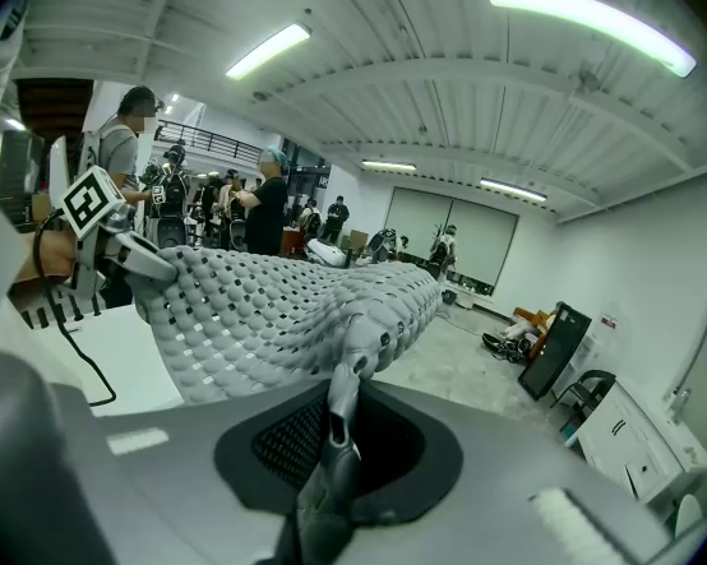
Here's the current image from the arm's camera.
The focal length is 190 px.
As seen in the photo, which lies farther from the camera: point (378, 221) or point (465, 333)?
point (378, 221)

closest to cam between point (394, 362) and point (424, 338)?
point (394, 362)

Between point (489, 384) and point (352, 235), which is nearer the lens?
point (489, 384)

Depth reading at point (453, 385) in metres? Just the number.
1.5

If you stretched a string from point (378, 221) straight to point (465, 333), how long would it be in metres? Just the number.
3.7

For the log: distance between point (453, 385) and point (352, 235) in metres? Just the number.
4.9

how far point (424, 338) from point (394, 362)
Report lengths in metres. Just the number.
0.8

